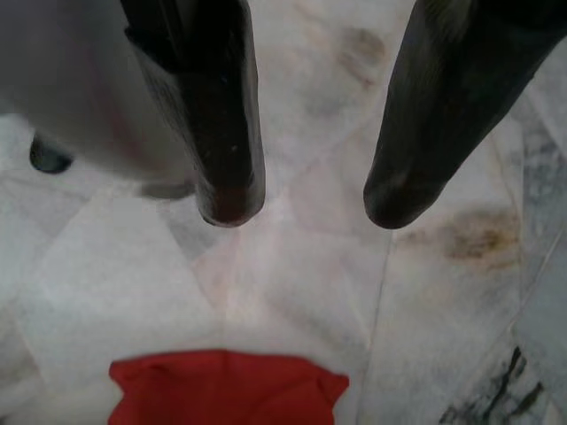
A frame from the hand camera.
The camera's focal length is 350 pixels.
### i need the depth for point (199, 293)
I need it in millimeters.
About 591 millimeters.

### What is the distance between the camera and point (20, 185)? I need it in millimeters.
About 568 millimeters.

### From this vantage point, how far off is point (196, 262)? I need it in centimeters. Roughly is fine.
About 59 centimeters.

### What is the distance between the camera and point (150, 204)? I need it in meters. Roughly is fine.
About 0.59 meters.

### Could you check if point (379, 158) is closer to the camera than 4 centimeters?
Nope.

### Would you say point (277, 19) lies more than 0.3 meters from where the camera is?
Yep.

